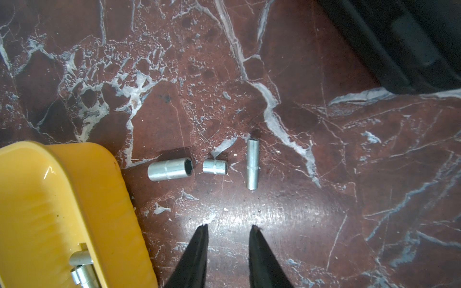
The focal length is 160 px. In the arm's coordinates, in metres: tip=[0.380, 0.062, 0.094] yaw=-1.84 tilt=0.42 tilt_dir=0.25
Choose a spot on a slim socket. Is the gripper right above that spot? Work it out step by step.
Slim socket: pixel (253, 142)
Going straight down, the gripper lands at: (244, 183)
Error right in the image: about 0.010 m
Error up in the image: about 0.043 m
Image right, in the arm's axes = (cos(yaw), sin(yaw)) = (cos(-1.84), sin(-1.84)) = (-0.266, -0.964)
Image up, in the arm's axes = (-sin(yaw), cos(yaw)) = (0.964, -0.266)
Move = error right * image right + error up * image up = 0.010 * (-0.266, -0.964) + 0.043 * (0.964, -0.266) = (0.039, -0.021) m
Goal = tip + move = (0.380, 0.062) + (0.039, -0.021) = (0.419, 0.041) m
Distance to move = sqrt(0.039^2 + (-0.021)^2) = 0.044 m
Lined up (within 0.02 m)? 0.044 >= 0.02, so no
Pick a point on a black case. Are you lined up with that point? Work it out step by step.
Black case: pixel (402, 35)
Going straight down, the gripper lands at: (244, 183)
Error right in the image: about 0.090 m
Error up in the image: about 0.104 m
Image right, in the arm's axes = (cos(yaw), sin(yaw)) = (cos(-1.84), sin(-1.84)) = (-0.266, -0.964)
Image up, in the arm's axes = (-sin(yaw), cos(yaw)) = (0.964, -0.266)
Move = error right * image right + error up * image up = 0.090 * (-0.266, -0.964) + 0.104 * (0.964, -0.266) = (0.076, -0.114) m
Goal = tip + move = (0.380, 0.062) + (0.076, -0.114) = (0.456, -0.052) m
Distance to move = sqrt(0.076^2 + (-0.114)^2) = 0.137 m
Lined up (within 0.02 m)? 0.137 >= 0.02, so no
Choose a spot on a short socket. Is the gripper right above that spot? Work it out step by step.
Short socket: pixel (213, 166)
Going straight down, the gripper lands at: (244, 183)
Error right in the image: about -0.030 m
Error up in the image: about 0.019 m
Image right, in the arm's axes = (cos(yaw), sin(yaw)) = (cos(-1.84), sin(-1.84)) = (-0.266, -0.964)
Image up, in the arm's axes = (-sin(yaw), cos(yaw)) = (0.964, -0.266)
Move = error right * image right + error up * image up = -0.030 * (-0.266, -0.964) + 0.019 * (0.964, -0.266) = (0.026, 0.024) m
Goal = tip + move = (0.380, 0.062) + (0.026, 0.024) = (0.406, 0.086) m
Distance to move = sqrt(0.026^2 + 0.024^2) = 0.035 m
Lined up (within 0.02 m)? 0.035 >= 0.02, so no
